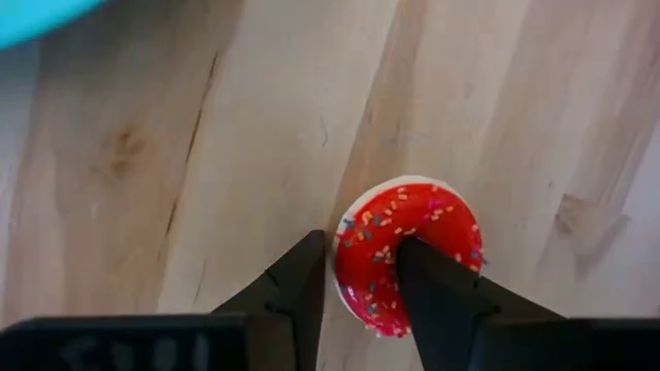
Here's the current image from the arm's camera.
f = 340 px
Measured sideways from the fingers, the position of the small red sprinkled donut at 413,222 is 0.6 inches right.
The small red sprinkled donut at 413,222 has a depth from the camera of 4.0 inches.
